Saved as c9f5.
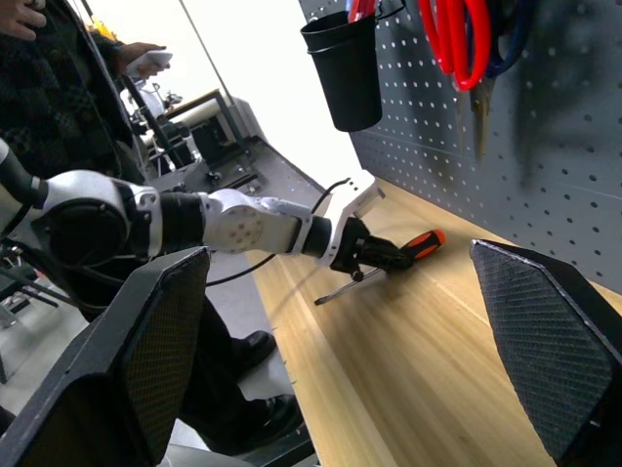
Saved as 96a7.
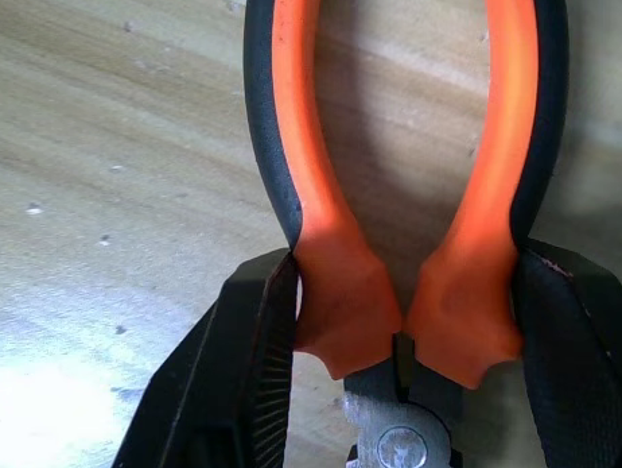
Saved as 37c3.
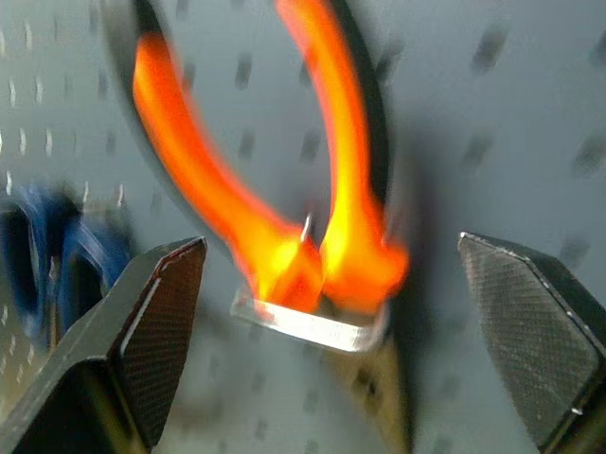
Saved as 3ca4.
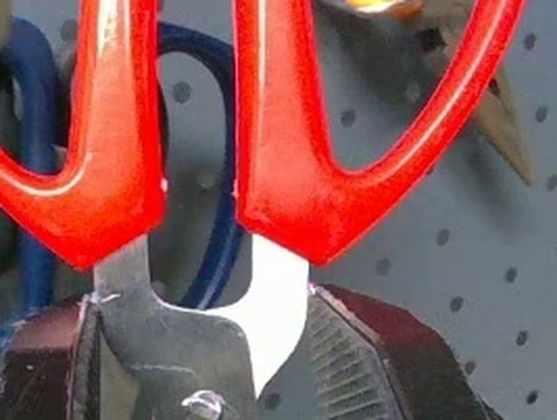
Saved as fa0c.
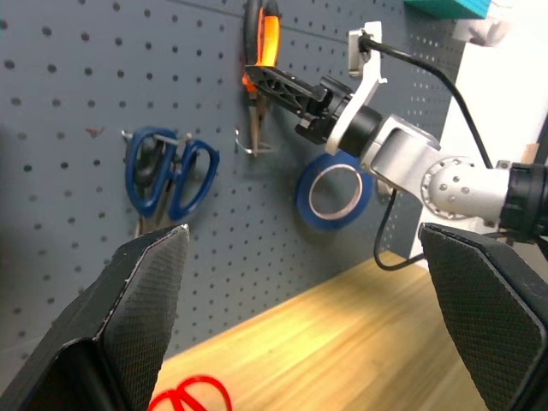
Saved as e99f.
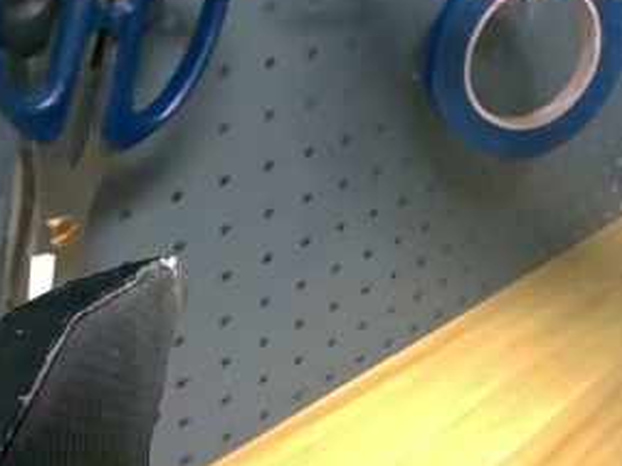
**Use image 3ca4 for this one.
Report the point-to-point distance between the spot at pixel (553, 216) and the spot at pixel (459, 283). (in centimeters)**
4.3 centimeters

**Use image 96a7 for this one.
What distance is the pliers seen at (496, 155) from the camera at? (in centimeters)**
8.7 centimeters

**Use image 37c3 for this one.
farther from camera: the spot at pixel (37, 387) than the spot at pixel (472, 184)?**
nope

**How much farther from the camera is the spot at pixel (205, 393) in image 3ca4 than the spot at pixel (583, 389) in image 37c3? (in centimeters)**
3.7 centimeters

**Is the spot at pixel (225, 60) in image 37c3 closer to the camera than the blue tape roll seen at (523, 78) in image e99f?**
yep

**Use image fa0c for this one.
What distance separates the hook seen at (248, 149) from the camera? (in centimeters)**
38.0 centimeters

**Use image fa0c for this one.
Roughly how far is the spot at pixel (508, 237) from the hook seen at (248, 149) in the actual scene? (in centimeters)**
26.2 centimeters

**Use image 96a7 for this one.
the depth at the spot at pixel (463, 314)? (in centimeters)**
8.7 centimeters

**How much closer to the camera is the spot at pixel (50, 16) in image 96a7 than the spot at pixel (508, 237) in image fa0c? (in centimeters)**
15.6 centimeters

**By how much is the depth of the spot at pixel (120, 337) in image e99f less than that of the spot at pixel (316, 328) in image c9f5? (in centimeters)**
39.2 centimeters

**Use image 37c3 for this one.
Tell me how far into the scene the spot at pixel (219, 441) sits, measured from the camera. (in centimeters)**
18.7 centimeters

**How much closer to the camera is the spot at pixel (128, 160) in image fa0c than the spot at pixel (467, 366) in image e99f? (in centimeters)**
23.4 centimeters

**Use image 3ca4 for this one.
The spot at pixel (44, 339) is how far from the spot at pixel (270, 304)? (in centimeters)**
2.8 centimeters

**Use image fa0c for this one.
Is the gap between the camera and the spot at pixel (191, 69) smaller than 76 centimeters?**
yep

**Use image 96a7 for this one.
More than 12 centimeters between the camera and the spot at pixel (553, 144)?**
nope

